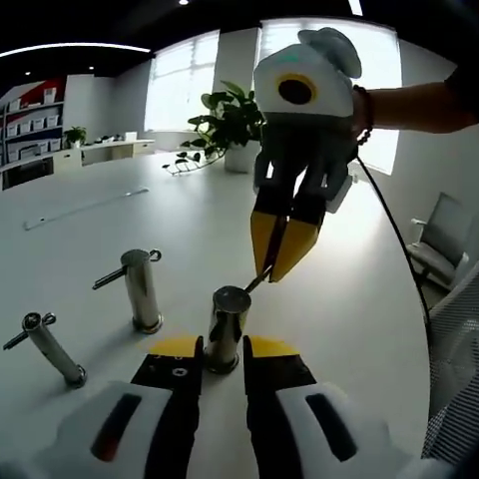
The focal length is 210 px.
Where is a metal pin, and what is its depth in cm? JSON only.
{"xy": [232, 301], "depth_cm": 10.3}
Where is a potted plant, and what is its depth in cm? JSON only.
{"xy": [228, 132], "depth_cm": 63.5}
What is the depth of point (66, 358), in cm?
8.7
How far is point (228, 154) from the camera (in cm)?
72.9
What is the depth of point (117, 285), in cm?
18.9
